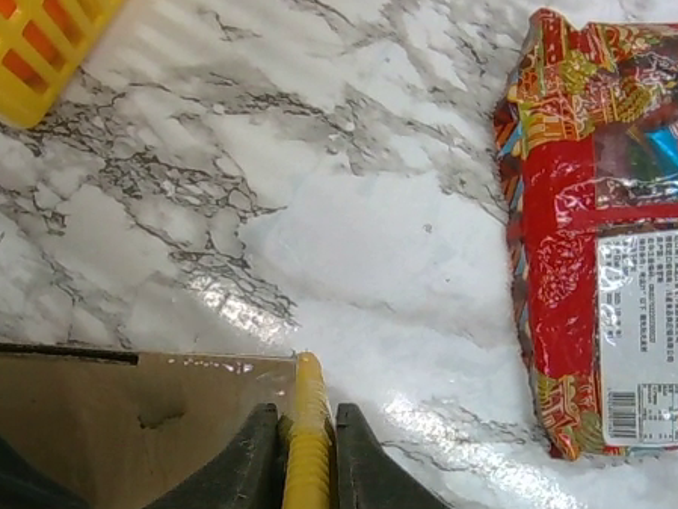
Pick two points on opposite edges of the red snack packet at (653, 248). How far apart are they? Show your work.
Real span ≈ 19.6 cm
Edge pixels: (653, 24), (653, 447)
Span in the image = 447 - 24 = 423 px
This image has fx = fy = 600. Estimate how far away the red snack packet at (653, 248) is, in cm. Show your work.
Depth = focal length * real span / span in the image = 600 * 19.6 / 423 = 27.8 cm
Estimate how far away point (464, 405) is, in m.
0.29
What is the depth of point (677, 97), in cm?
26.6
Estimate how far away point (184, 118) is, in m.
0.30
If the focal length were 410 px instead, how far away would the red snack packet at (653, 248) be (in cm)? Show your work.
Depth = focal length * real span / span in the image = 410 * 19.6 / 423 = 19.0 cm
